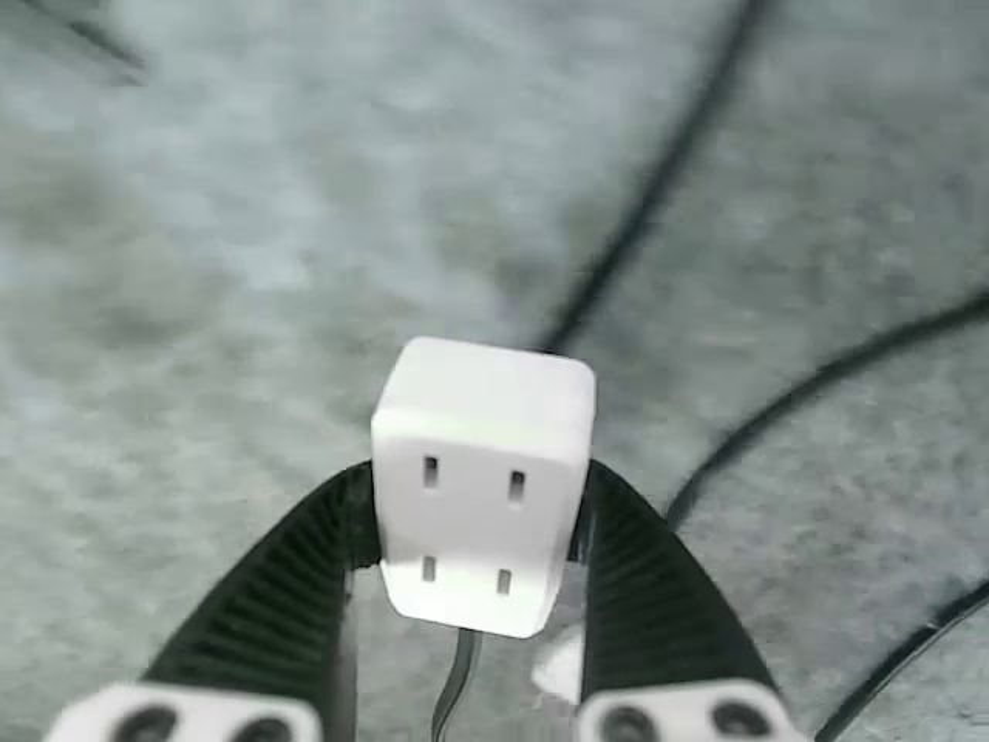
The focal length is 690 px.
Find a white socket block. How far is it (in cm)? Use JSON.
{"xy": [484, 481], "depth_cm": 11.2}
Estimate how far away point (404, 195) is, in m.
0.138
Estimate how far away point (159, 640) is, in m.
0.209
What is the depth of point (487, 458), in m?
0.109
